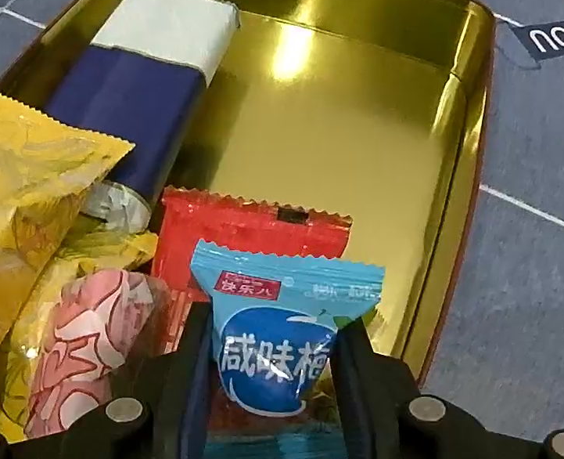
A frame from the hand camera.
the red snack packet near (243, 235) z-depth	0.150 m
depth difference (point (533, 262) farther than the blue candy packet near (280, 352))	0.085 m
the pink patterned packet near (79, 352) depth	0.103 m
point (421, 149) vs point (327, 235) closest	point (327, 235)
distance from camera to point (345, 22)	0.223 m
